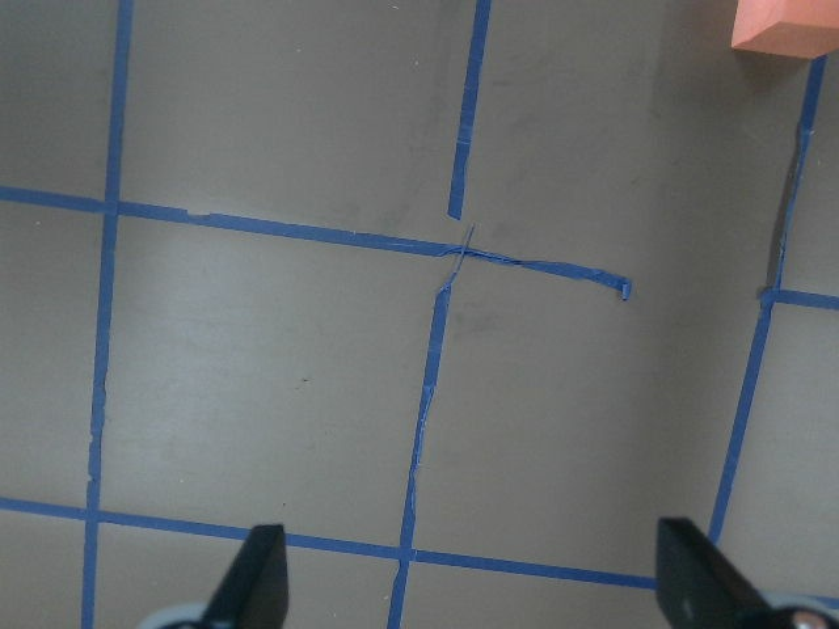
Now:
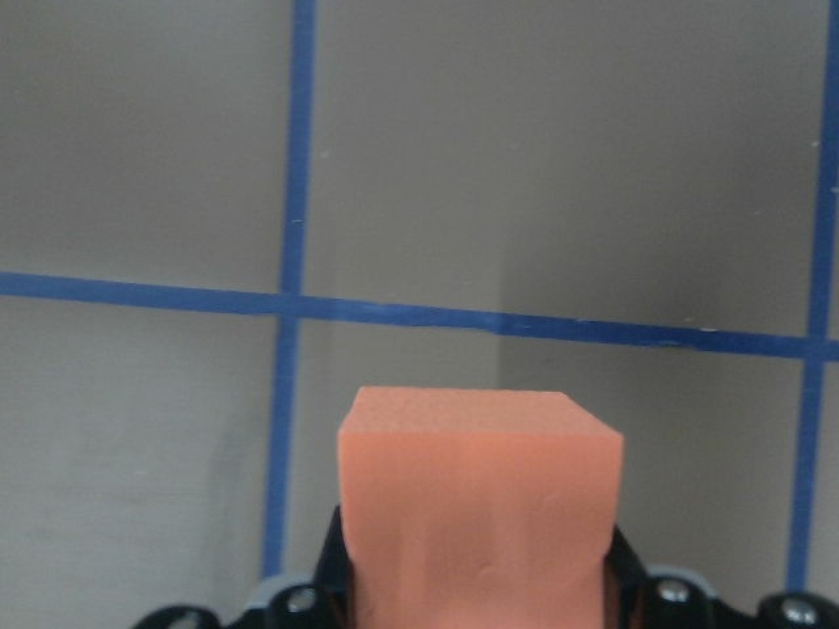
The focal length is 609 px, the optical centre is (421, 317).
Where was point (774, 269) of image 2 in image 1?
out of view
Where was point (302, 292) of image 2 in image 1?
out of view
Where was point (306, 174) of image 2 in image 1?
out of view
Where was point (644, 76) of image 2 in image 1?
out of view
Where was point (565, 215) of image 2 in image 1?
out of view
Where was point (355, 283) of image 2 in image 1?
out of view
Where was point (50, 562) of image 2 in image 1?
[331, 71]
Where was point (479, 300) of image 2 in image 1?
out of view
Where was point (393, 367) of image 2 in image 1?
out of view
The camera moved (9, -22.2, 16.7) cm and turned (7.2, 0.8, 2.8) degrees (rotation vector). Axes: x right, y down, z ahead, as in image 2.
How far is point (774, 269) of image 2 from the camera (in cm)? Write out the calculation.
In image 1: out of view, so can't triangulate
Estimated depth ≈ 27.0 cm
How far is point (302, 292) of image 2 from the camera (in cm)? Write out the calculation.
In image 1: out of view, so can't triangulate
Estimated depth ≈ 26.7 cm
